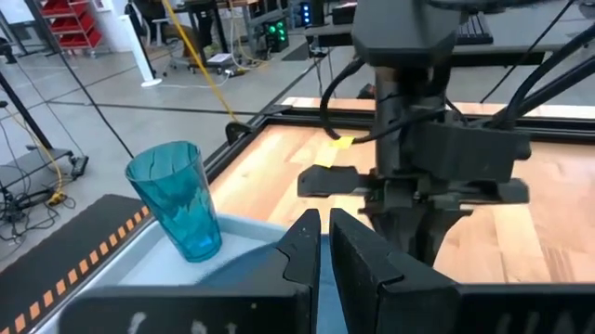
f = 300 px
* **the cup horizontal side vs hand:** left
* **end-effector offset to the tray @ (150, 263):** left 235 millimeters, down 229 millimeters, forward 274 millimeters
* **fingers to the cup forward along the tool axis:** 241 millimeters
